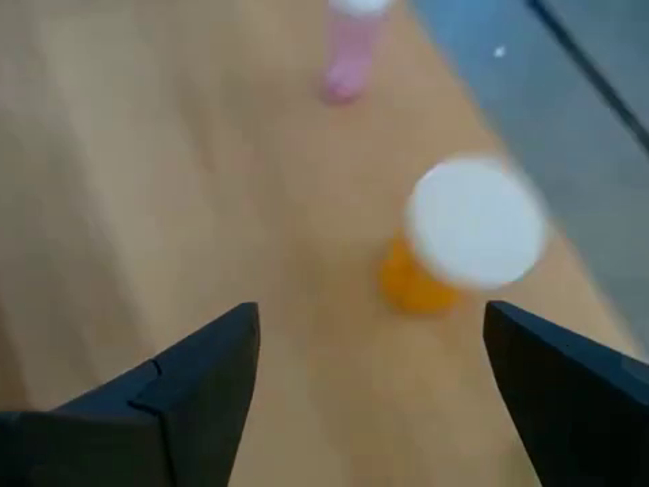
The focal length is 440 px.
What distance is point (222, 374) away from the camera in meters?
0.079

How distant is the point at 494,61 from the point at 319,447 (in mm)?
1614

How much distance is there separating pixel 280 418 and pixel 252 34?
0.195m

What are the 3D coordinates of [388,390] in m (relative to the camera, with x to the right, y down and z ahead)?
(0.028, 0.062, 0.185)

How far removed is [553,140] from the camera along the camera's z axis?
140.9 cm

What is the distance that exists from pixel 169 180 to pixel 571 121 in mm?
1587

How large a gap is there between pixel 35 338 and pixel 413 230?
29.7 cm

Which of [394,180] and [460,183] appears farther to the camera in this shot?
[394,180]

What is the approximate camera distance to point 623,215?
1.340m

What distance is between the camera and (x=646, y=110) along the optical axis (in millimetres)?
1500

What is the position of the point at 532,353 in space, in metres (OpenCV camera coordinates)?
(0.040, 0.021, 0.083)

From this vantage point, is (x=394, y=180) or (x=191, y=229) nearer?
(x=191, y=229)

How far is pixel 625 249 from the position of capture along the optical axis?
4.265 feet

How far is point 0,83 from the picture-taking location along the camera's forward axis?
371 millimetres

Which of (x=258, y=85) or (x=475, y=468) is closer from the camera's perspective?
(x=475, y=468)

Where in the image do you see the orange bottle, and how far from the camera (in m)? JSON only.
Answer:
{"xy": [453, 246], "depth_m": 0.135}

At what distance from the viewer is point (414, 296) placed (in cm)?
18.2

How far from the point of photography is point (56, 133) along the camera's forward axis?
0.362 meters
